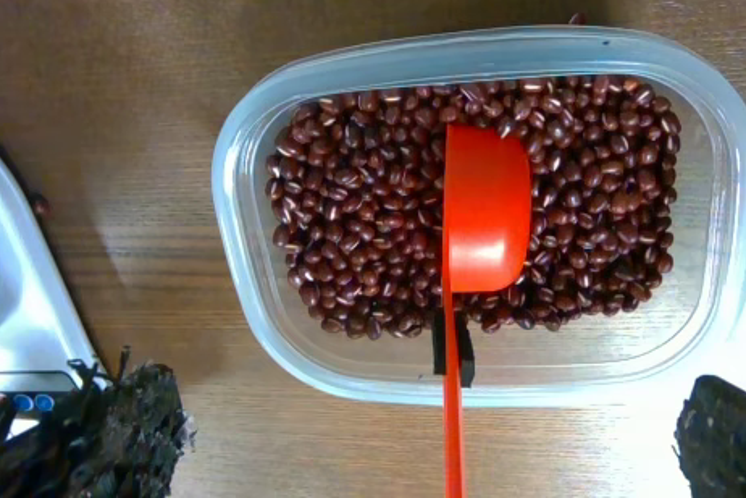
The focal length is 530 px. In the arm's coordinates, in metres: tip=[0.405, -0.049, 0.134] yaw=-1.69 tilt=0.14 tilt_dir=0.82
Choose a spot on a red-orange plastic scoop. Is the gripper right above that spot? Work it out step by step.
Red-orange plastic scoop: at (486, 193)
Spot straight below the gripper: (465, 234)
Gap right in the image ≈ 0.007 m
Gap up in the image ≈ 0.013 m
Image right, in the arm's axes = (cos(yaw), sin(yaw)) = (cos(-1.69), sin(-1.69)) = (-0.119, -0.993)
Image up, in the arm's axes = (-sin(yaw), cos(yaw)) = (0.993, -0.119)
Move = gap right × image right + gap up × image up = 0.007 × (-0.119, -0.993) + 0.013 × (0.993, -0.119) = (0.012, -0.008) m
New position = tip + move = (0.405, -0.049) + (0.012, -0.008) = (0.417, -0.057) m
Length of the move = √(0.012² + (-0.008)²) = 0.014 m
Lined up (within 0.02 m)? 0.014 < 0.02, so yes
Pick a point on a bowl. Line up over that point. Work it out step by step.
Bowl: at (577, 367)
Spot straight below the gripper: (465, 234)
Gap right in the image ≈ 0.040 m
Gap up in the image ≈ -0.048 m
Image right, in the arm's axes = (cos(yaw), sin(yaw)) = (cos(-1.69), sin(-1.69)) = (-0.119, -0.993)
Image up, in the arm's axes = (-sin(yaw), cos(yaw)) = (0.993, -0.119)
Move = gap right × image right + gap up × image up = 0.040 × (-0.119, -0.993) + (-0.048) × (0.993, -0.119) = (-0.052, -0.034) m
New position = tip + move = (0.405, -0.049) + (-0.052, -0.034) = (0.353, -0.083) m
Length of the move = √((-0.052)² + (-0.034)²) = 0.062 m
Lined up to begin with (within 0.02 m)? 0.062 ≥ 0.02, so no
